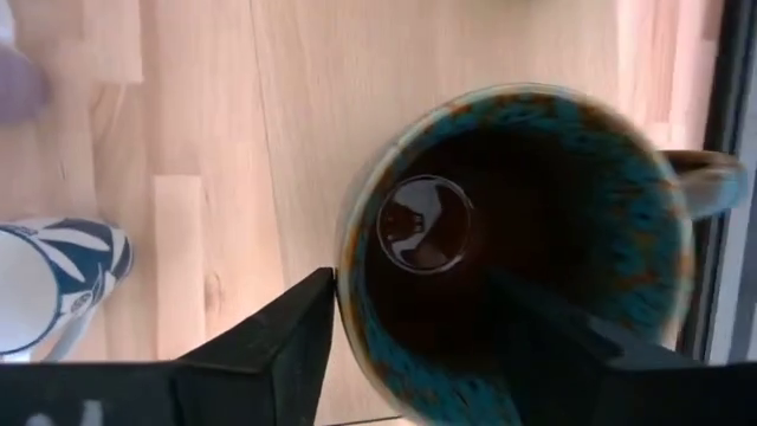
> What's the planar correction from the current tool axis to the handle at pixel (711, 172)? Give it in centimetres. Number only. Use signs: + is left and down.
(-8.9, -2.9)
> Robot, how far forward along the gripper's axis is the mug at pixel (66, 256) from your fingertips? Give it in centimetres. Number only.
13.1
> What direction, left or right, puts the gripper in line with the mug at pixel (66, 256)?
left
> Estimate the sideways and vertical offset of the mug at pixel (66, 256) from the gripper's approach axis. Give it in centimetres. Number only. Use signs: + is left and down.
(21.7, 5.8)
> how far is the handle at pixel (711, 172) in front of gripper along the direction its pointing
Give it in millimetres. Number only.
14
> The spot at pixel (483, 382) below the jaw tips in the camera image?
yes
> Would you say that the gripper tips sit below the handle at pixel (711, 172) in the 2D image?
yes
